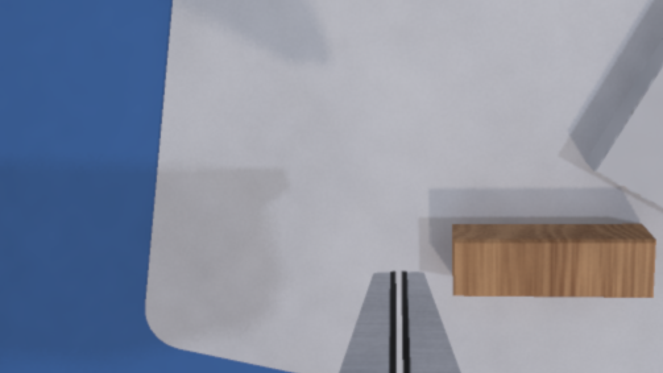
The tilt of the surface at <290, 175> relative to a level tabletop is 0 degrees.
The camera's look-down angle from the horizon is 71 degrees.
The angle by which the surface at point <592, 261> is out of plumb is 90 degrees.
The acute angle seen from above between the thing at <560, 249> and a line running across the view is 3 degrees.
